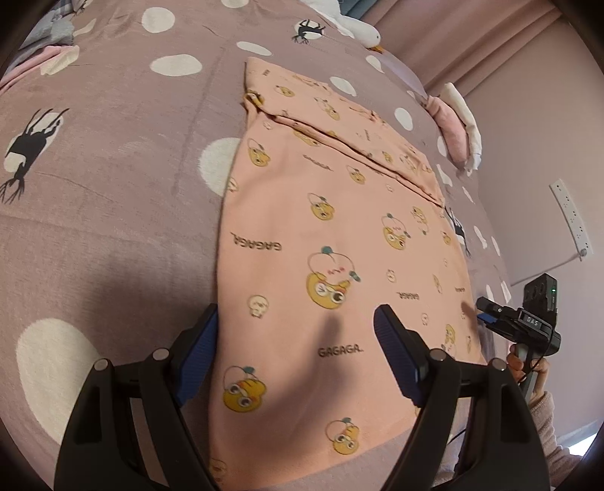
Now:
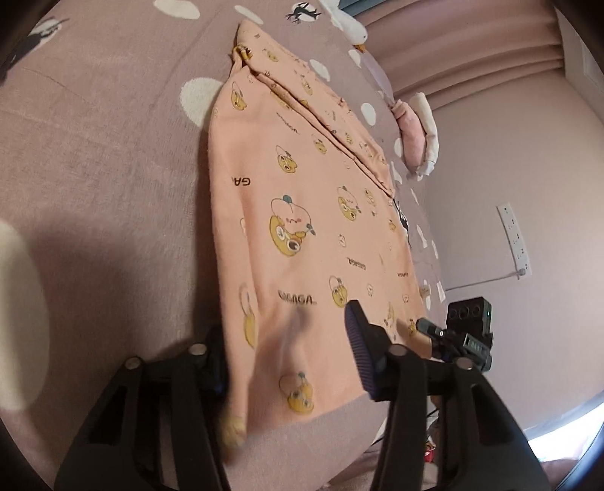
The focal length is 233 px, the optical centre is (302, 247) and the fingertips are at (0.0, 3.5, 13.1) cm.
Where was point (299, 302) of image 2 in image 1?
[347, 352]
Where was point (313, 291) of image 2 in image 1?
[361, 338]
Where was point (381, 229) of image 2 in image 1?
[434, 246]
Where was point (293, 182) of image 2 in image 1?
[331, 228]
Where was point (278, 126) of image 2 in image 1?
[308, 170]
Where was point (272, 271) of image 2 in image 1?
[316, 331]
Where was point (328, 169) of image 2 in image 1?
[370, 200]
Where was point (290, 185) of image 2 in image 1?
[329, 233]
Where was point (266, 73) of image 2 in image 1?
[284, 114]
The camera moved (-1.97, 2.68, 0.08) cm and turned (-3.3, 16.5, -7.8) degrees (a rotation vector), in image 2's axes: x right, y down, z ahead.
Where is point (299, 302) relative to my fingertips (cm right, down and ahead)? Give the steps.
Same point in image 1: (347, 352)
Lens distortion: too large to triangulate
Depth by eye ≈ 14.2 cm
Right of the camera ≈ -0.1 cm
Down from the camera ≈ 3.5 cm
From the fingertips = (right, down, depth) - fingertips = (-0.1, 3.5, 14.2) - (0.0, 3.5, 13.1) = (-0.1, 0.0, 1.1) cm
Would the fingertips close on that exact spot? maybe
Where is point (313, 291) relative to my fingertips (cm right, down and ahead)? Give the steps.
Same point in image 1: (361, 338)
Lens distortion: too large to triangulate
Depth by eye ≈ 15.6 cm
Right of the camera = (x - centre x) · depth / focal length = (313 - 302) · 15.6 / 233 = 0.7 cm
Down from the camera = (y - centre y) · depth / focal length = (291 - 247) · 15.6 / 233 = 2.9 cm
From the fingertips = (right, down, depth) - fingertips = (0.7, 2.9, 15.6) - (0.0, 3.5, 13.1) = (0.7, -0.6, 2.5) cm
Would the fingertips close on that exact spot? no
